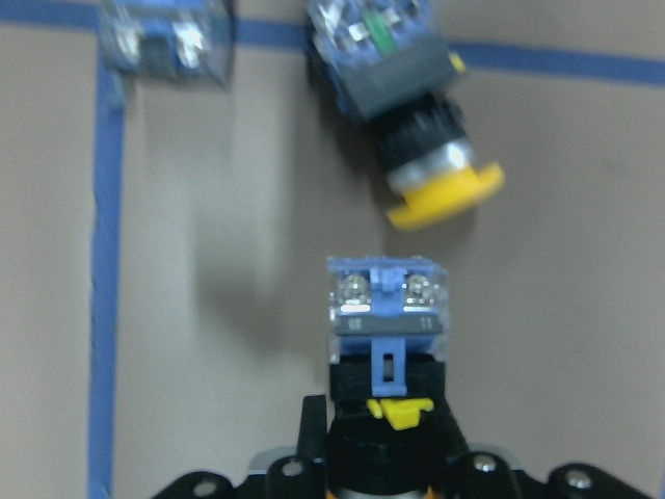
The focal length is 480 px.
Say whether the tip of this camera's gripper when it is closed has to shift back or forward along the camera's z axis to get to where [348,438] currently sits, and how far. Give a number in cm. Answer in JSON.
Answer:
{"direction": "back", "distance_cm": 3.6}

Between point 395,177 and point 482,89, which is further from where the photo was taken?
point 482,89

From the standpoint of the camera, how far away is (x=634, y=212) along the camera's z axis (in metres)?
0.184

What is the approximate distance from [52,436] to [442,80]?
18.9cm

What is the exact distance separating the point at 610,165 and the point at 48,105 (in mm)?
203

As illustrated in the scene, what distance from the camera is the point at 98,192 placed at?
17.1cm

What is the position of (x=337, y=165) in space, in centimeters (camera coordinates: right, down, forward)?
(0.1, -3.1, 17.3)

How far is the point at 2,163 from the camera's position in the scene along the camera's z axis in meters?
0.167

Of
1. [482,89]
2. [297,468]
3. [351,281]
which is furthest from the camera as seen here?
[482,89]

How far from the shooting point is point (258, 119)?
170mm

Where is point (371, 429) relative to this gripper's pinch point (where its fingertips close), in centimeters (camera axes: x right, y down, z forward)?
(-0.3, -1.1, -3.4)

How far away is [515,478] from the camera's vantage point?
11.0 centimetres

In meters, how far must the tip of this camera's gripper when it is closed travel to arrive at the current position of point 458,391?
0.047

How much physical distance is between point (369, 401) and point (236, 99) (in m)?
0.110

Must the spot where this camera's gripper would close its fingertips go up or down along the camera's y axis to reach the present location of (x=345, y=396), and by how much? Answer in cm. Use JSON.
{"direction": "up", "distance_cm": 1.8}

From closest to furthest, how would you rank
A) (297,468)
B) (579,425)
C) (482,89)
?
(297,468), (482,89), (579,425)

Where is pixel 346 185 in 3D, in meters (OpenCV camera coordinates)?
(0.004, -0.024, 0.175)

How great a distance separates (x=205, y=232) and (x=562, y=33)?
0.147 metres

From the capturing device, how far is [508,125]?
0.576 feet

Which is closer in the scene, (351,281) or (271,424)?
(351,281)

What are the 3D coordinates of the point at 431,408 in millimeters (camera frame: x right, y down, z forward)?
(26, 43, 132)

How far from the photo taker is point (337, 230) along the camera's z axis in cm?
17.7

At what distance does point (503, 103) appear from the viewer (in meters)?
0.174

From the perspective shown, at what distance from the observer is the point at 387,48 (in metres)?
0.141

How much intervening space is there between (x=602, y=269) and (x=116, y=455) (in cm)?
20.1

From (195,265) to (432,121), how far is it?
0.097 meters

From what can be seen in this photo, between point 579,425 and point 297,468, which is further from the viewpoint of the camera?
point 579,425
